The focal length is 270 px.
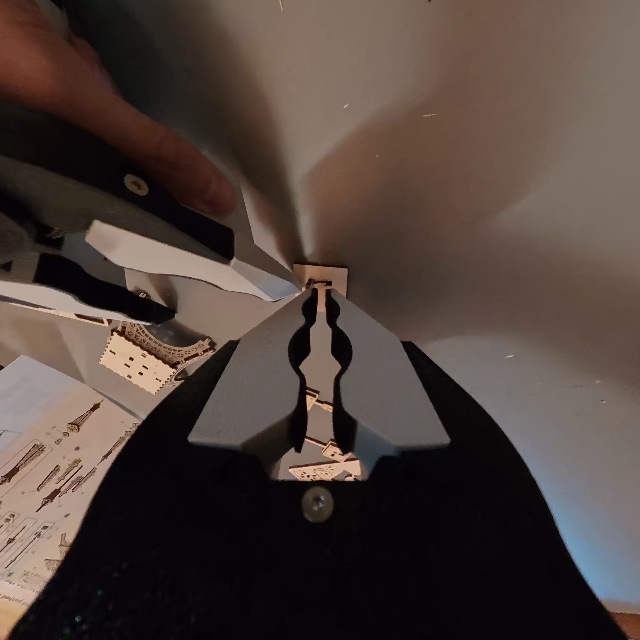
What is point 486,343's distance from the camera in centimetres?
16.7

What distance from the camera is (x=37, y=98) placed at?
0.063m

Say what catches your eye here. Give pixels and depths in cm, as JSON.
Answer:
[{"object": "desk", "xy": [485, 173], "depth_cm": 11.7}]

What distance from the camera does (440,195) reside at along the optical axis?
0.125m

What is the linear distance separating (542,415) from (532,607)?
0.202 metres

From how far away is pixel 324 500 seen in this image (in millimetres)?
52

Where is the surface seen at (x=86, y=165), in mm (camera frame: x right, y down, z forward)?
(-54, -35, 62)

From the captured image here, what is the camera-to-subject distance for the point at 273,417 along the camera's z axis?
0.229ft

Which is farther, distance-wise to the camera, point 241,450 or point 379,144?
point 379,144

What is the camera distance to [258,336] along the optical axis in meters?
0.099

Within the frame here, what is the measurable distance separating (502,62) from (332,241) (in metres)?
0.092

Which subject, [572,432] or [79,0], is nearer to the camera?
[79,0]

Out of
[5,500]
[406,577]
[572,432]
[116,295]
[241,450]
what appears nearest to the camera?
[406,577]

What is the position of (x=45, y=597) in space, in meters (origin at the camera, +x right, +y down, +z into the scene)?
(-0.044, 0.044, 0.043)

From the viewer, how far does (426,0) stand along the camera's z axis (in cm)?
9.1

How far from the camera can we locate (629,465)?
206 mm

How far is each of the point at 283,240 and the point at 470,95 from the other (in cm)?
10.1

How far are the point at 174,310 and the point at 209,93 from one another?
13.7 centimetres
